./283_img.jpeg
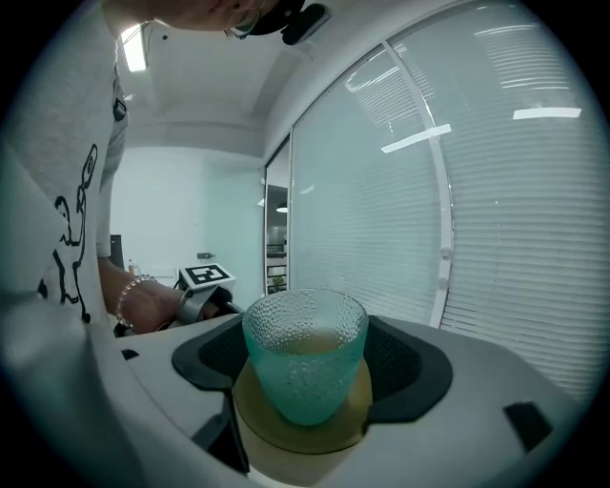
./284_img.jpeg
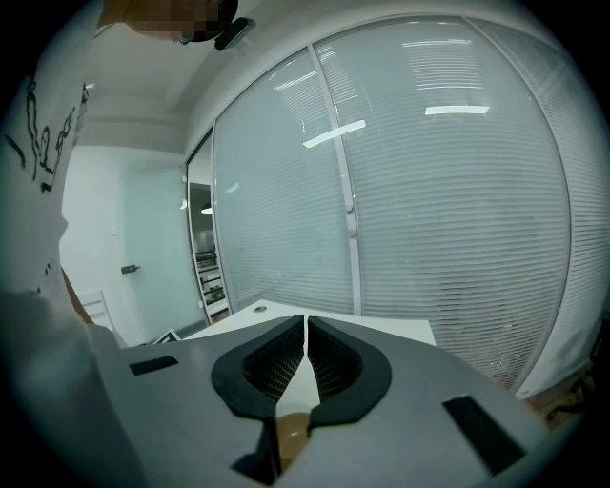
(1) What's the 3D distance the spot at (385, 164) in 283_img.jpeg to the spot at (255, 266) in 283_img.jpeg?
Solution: 71.1 inches
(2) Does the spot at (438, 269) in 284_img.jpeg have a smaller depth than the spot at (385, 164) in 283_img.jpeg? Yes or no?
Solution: yes
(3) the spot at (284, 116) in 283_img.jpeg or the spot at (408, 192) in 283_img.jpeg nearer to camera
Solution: the spot at (408, 192) in 283_img.jpeg
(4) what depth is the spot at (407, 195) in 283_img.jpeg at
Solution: 18.0 inches
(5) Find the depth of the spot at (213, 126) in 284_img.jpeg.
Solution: 40.1 inches
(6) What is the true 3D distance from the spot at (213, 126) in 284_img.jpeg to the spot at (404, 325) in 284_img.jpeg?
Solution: 77.1 inches
